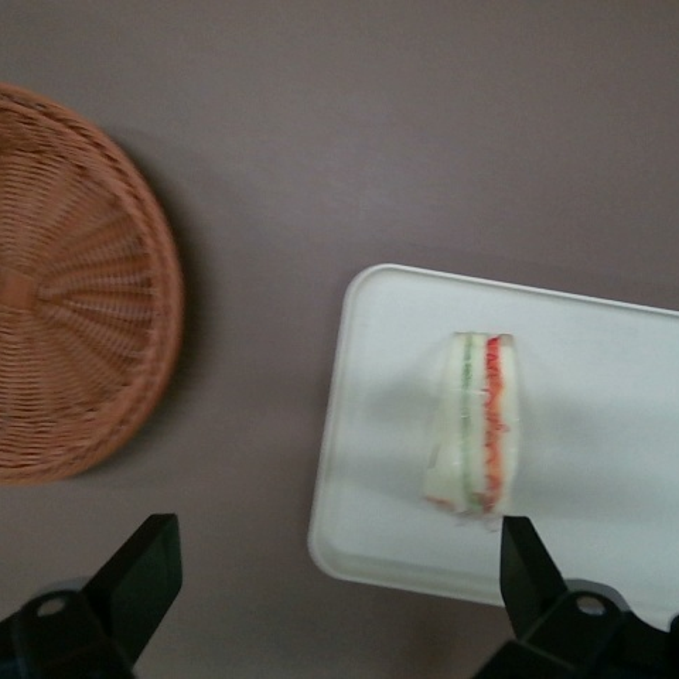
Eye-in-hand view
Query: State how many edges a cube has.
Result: A cube has twelve edges.
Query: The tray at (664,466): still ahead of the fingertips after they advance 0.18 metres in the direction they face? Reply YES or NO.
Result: YES
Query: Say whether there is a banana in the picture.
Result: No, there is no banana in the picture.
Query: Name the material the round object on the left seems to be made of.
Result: Woven wicker
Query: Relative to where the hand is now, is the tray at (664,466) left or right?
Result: right
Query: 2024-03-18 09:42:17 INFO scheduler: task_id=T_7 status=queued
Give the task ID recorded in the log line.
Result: T_7
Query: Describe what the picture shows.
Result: A wrapped sandwich sits on a white tray beside a round woven basket on a grey-brown surface, with two black gripper fingers at the bottom edge.
